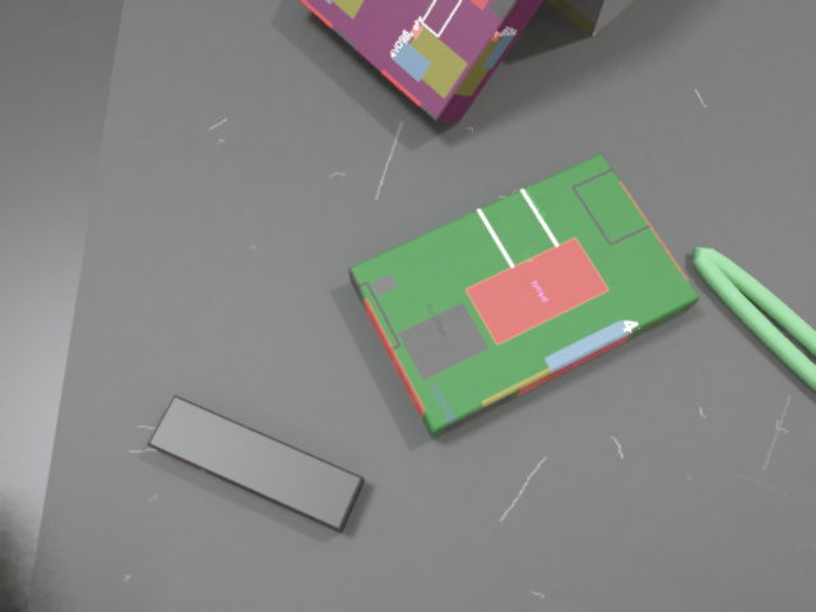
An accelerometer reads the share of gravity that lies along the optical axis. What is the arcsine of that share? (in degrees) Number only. 69
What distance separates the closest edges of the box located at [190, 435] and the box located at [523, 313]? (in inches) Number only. 1
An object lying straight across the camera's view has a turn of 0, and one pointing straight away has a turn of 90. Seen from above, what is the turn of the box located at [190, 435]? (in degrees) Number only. 23
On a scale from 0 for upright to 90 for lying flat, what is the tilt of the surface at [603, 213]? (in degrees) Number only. 90
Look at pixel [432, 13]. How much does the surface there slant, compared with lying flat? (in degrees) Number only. 43
